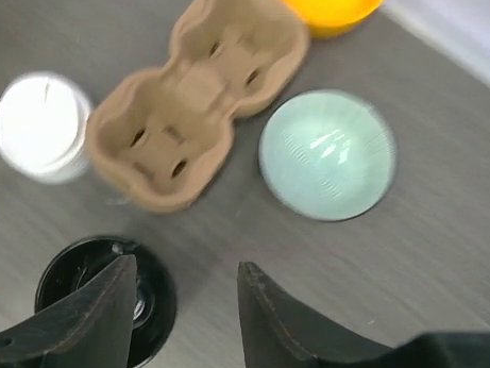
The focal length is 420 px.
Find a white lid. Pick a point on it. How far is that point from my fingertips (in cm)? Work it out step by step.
Where the fingertips would meet: pixel (185, 269), depth ≈ 14.9 cm
White lid: pixel (40, 118), depth ≈ 36.3 cm
Forward = object depth − fingertip depth = 36.3 − 14.9 = 21.4 cm
Right of the fingertips ≈ -13.0 cm
Down from the fingertips ≈ -10.5 cm
Distance = √(forward² + right² + down²) = √(21.4² + (-13.0)² + (-10.5)²) = 27.2 cm
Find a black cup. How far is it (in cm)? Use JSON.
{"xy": [86, 256], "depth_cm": 28.5}
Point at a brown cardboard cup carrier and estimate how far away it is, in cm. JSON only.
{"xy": [159, 134], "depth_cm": 37.4}
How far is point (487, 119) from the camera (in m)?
0.411
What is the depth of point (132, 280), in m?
0.140
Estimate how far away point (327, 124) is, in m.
0.370
